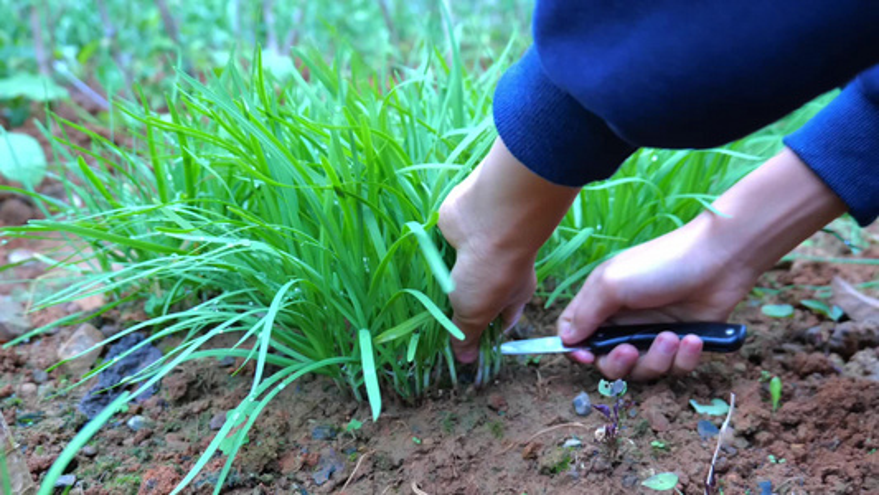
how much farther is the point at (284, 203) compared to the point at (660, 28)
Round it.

26cm

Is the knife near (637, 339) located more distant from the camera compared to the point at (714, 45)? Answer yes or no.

Yes

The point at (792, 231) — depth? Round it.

83cm

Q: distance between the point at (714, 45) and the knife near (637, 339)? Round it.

34cm

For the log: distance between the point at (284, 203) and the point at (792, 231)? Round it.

38cm

